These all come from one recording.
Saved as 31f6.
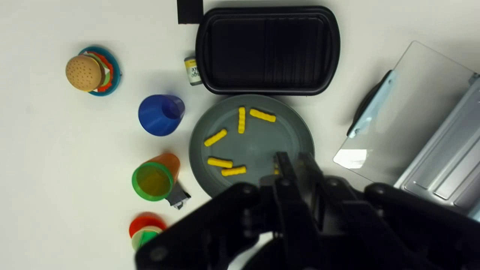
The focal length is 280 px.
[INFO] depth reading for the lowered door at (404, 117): 21.0 in
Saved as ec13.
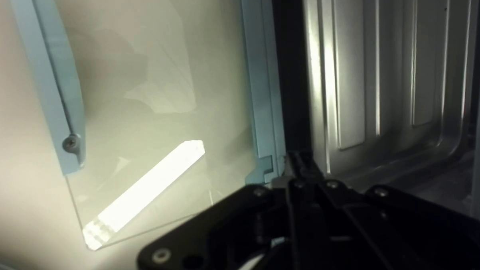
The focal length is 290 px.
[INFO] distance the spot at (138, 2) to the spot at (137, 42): 1.1 in
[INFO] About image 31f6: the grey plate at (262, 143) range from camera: 22.5 in
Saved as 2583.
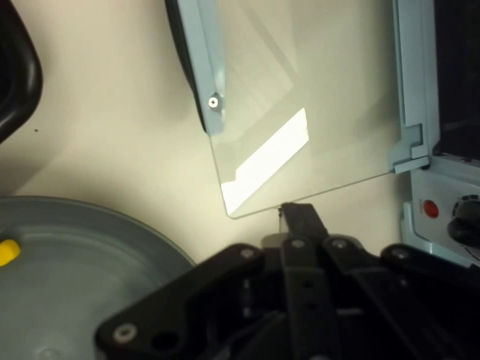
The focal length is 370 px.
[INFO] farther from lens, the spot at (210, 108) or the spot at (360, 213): the spot at (360, 213)
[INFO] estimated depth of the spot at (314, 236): 5.4 in
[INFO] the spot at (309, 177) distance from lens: 11.5 in
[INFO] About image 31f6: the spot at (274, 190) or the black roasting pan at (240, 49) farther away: the black roasting pan at (240, 49)
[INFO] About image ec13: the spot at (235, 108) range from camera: 10.6 in
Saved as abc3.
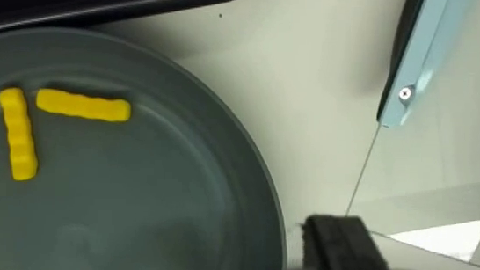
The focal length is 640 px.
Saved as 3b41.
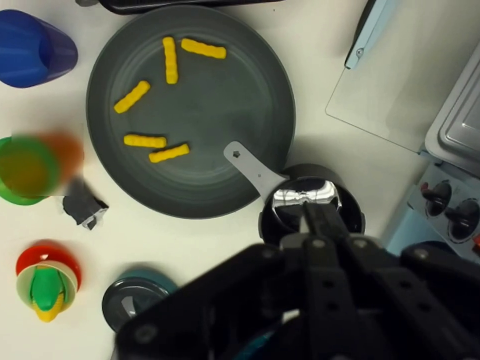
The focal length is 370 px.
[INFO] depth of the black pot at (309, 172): 17.1 in
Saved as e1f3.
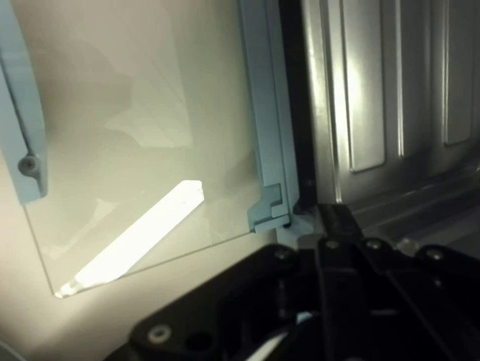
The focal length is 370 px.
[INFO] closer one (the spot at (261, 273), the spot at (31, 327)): the spot at (261, 273)
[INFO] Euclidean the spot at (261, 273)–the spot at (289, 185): 5.4 in
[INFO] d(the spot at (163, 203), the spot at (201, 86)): 3.4 in
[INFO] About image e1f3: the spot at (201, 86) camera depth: 10.1 in
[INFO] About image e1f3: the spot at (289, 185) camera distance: 9.6 in
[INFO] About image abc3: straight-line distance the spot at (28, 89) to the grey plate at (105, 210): 3.3 in
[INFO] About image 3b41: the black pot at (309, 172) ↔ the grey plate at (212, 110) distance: 5.7 in
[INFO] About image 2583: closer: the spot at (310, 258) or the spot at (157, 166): the spot at (310, 258)
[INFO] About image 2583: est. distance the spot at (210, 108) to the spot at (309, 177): 4.5 in
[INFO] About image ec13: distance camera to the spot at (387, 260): 3.0 in
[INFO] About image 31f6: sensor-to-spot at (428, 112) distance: 20.7 in
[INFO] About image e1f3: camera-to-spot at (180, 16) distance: 9.5 in
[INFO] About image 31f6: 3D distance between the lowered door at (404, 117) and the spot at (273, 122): 10.0 in
